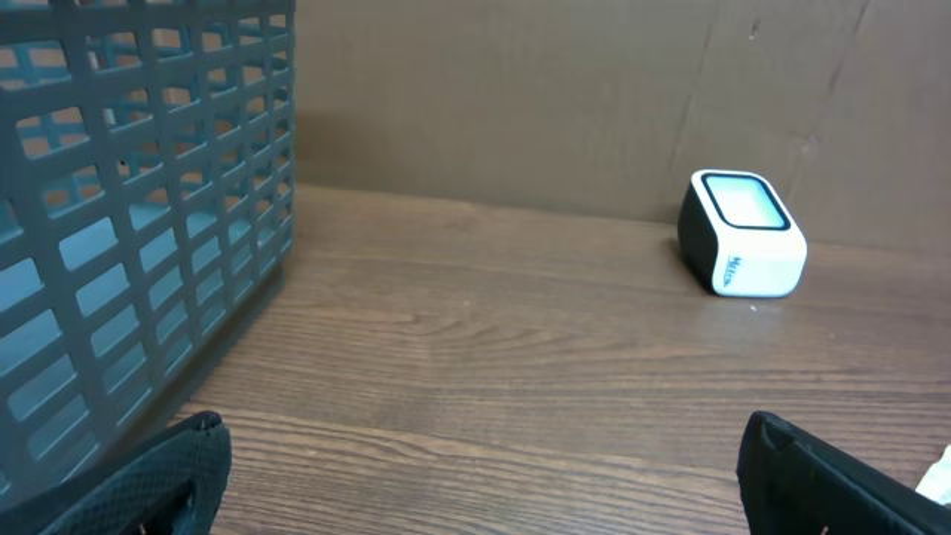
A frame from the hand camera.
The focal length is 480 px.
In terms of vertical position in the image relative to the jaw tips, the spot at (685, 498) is further down.
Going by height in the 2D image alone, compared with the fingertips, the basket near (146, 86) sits higher.
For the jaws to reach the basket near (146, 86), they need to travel 5.7 inches left, 2.0 inches up and 6.0 inches forward.
